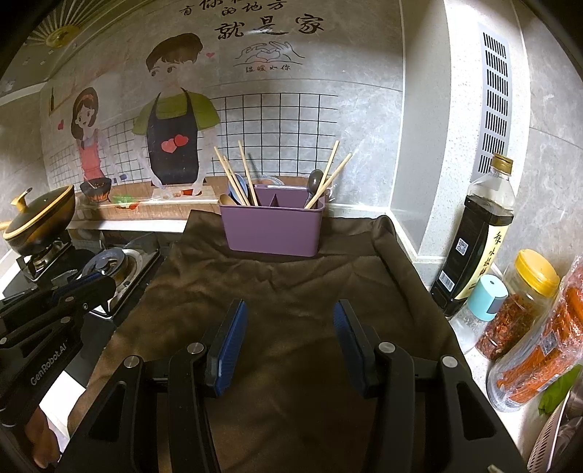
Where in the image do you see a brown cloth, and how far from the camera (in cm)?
(284,291), 35.1 cm

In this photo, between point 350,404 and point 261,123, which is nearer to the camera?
point 350,404

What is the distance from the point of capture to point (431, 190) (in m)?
0.300

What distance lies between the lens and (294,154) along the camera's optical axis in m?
0.467

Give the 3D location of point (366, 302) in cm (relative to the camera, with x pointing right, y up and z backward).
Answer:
(11.7, -8.7, -32.7)

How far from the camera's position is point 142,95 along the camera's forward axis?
38.6 cm

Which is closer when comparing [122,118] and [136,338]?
[136,338]

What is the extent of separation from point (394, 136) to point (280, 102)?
0.257 meters

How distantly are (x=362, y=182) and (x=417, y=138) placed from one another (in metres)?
0.175

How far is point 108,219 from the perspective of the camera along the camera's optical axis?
589mm

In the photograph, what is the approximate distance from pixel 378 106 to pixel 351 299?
39.4cm

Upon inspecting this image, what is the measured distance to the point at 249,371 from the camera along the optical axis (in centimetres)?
23.7

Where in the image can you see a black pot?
(40, 222)

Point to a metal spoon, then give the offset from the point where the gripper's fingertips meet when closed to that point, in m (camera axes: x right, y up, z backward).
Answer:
(315, 184), offset (0.047, 0.156, -0.285)

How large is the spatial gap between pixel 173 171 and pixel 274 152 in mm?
273

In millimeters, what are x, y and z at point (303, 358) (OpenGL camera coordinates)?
(16, -138, -254)

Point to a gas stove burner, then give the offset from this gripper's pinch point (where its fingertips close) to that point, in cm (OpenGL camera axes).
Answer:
(109, 264), offset (-37.8, 0.0, -22.6)

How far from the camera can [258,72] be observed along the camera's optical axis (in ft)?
1.199

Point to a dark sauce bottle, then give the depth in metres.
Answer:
(477,237), 0.222 metres

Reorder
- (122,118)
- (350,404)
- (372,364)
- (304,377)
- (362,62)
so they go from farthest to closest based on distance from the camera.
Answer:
(122,118), (362,62), (304,377), (350,404), (372,364)

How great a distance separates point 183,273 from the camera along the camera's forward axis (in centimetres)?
36.9

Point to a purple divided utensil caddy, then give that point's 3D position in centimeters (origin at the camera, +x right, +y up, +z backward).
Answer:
(273, 231), at (-3.0, 2.8, -40.2)

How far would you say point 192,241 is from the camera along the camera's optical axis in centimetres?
44.1
